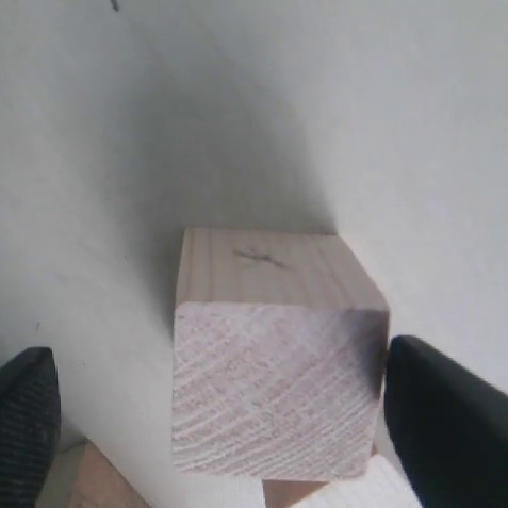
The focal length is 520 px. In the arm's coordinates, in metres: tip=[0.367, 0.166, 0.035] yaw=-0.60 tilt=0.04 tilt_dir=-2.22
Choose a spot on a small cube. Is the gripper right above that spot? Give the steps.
Small cube: pixel (278, 361)
Where the gripper would land: (219, 377)
Gap right in the image ≈ 0.014 m
Gap up in the image ≈ 0.005 m
Image right, in the arm's axes = (cos(yaw), sin(yaw)) = (cos(-0.60), sin(-0.60)) = (0.825, -0.565)
Image up, in the arm's axes = (-sin(yaw), cos(yaw)) = (0.565, 0.825)
Move = gap right * image right + gap up * image up = 0.014 * (0.825, -0.565) + 0.005 * (0.565, 0.825) = (0.014, -0.004) m
New position = tip + move = (0.367, 0.166) + (0.014, -0.004) = (0.381, 0.162) m
Length of the move = sqrt(0.014^2 + (-0.004)^2) = 0.015 m
Lined up (within 0.02 m)? 0.015 < 0.02, so yes
